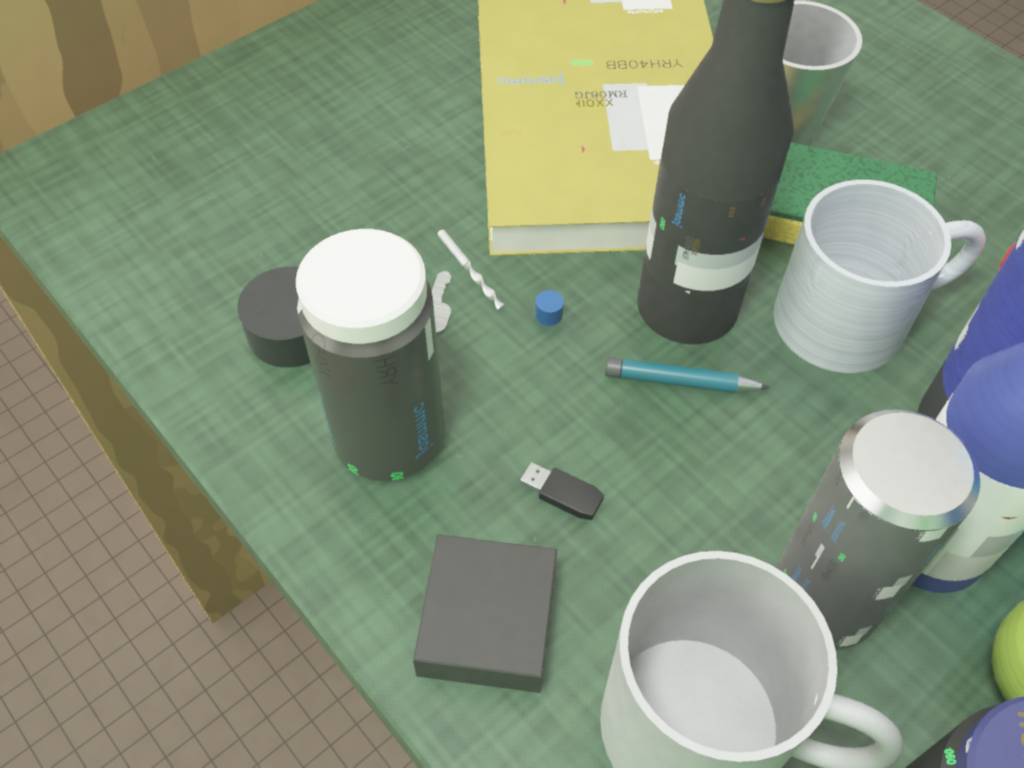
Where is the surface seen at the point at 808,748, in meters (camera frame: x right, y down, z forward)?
(0.125, 0.154, 0.434)

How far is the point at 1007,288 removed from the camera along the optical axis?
458 millimetres

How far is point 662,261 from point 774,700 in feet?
0.746

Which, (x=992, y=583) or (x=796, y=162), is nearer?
(x=992, y=583)

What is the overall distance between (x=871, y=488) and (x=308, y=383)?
313 millimetres

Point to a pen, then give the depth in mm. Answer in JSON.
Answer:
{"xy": [679, 376], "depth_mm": 564}

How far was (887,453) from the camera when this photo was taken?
392mm

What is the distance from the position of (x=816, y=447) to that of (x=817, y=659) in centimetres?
17.2

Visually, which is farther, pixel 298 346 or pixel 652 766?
pixel 298 346

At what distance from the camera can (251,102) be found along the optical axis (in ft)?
2.306

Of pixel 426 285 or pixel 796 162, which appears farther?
pixel 796 162

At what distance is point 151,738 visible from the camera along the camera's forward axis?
1327 mm

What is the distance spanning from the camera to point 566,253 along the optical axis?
0.627 meters

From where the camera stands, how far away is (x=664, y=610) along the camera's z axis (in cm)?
44.6

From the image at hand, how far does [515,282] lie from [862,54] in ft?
1.076

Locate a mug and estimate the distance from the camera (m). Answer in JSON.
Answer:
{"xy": [730, 674], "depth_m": 0.476}

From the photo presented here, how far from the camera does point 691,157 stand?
48.1 cm

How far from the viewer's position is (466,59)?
2.395ft

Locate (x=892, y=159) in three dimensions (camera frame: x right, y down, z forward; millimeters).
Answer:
(250, -148, 675)
